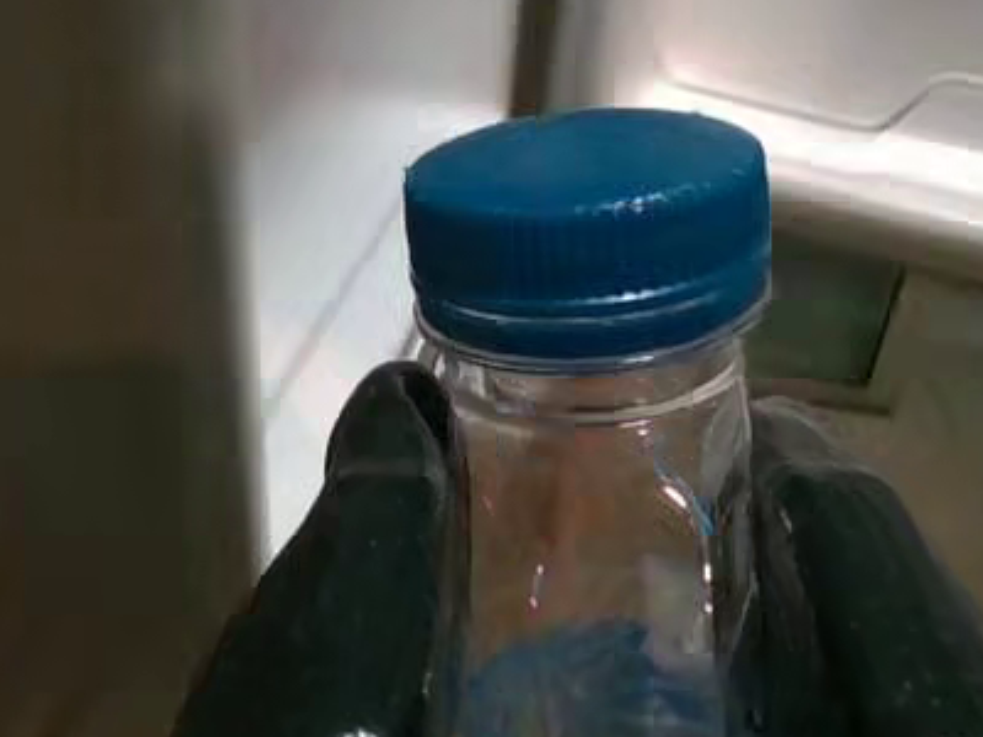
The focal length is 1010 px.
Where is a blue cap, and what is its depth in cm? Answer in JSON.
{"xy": [588, 229], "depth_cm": 7.2}
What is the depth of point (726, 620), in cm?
8.3
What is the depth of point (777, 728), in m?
0.074
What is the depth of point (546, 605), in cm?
8.6
